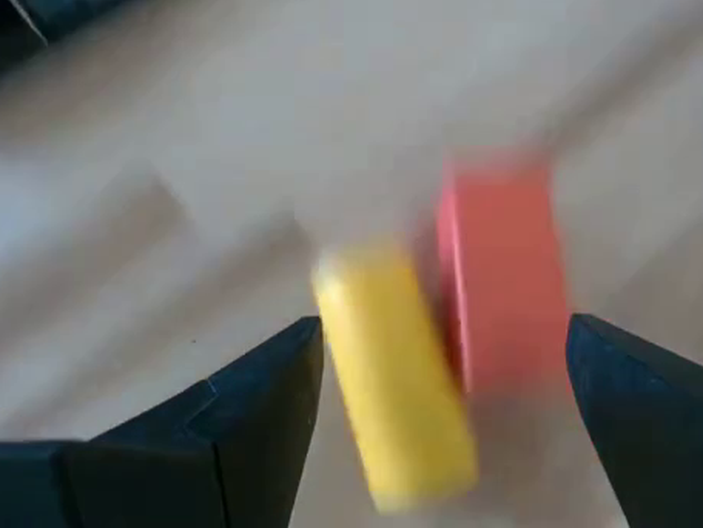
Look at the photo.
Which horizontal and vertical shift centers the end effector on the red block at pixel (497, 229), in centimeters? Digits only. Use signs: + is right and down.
[1.6, -1.3]
